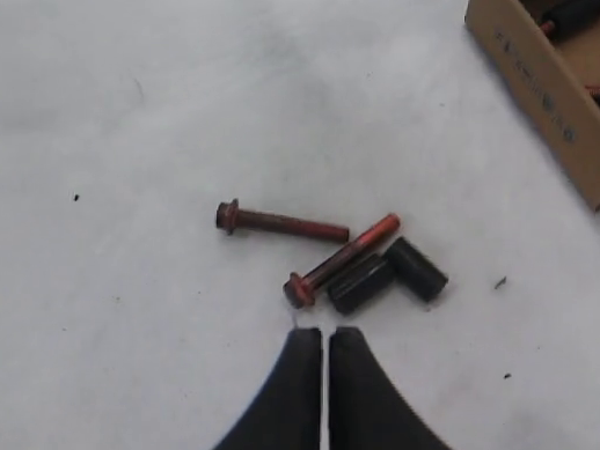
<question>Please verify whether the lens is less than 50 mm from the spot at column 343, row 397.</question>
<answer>No.</answer>
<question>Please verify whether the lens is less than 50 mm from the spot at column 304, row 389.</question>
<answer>No.</answer>
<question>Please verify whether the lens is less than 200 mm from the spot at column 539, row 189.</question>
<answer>No.</answer>
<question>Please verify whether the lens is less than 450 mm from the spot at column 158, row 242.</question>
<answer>Yes.</answer>
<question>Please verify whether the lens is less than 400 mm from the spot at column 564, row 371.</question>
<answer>Yes.</answer>
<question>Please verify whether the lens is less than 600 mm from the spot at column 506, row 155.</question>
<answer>Yes.</answer>
